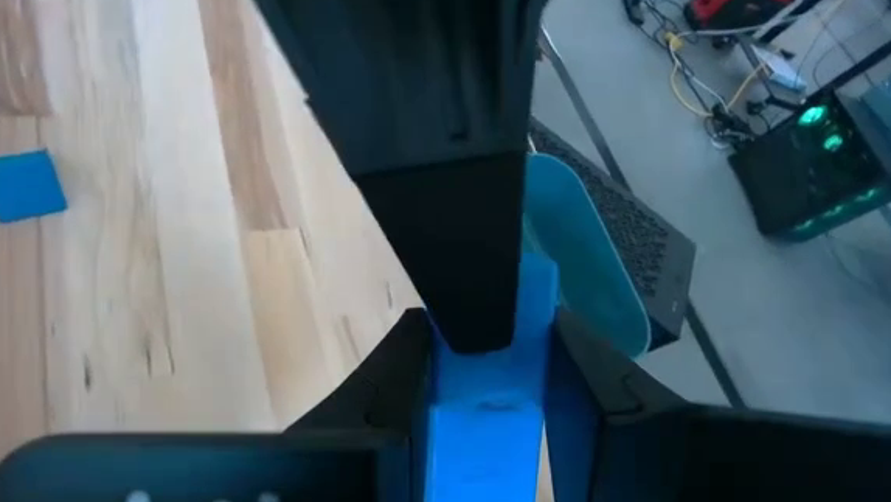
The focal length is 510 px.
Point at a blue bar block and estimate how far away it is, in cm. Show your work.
Location: (19, 179)
Edges: (15, 155), (28, 216)
Size in pixels = √((28 - 15)² + (216 - 155)²) = 62 px
Real size ≈ 3.2 cm
Distance from the camera = focal length · real size / size in pixels = 510 · 3.2 / 62 = 26.3 cm
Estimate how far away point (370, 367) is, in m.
0.077
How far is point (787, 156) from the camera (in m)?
2.376
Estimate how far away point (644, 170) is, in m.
2.149
